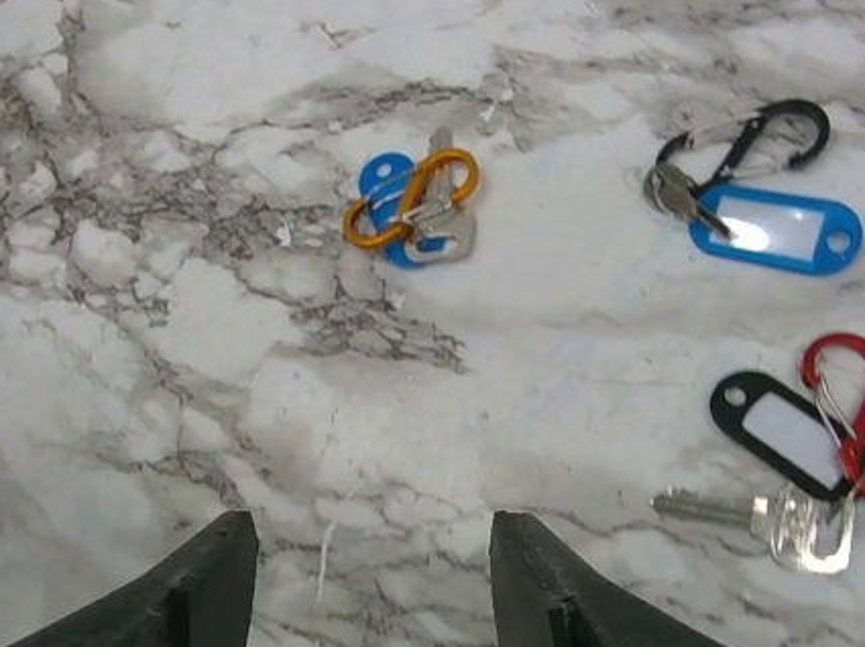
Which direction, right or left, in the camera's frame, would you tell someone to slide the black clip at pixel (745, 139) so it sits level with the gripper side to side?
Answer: Left.
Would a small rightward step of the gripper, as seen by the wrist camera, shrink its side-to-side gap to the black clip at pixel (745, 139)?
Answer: Yes.
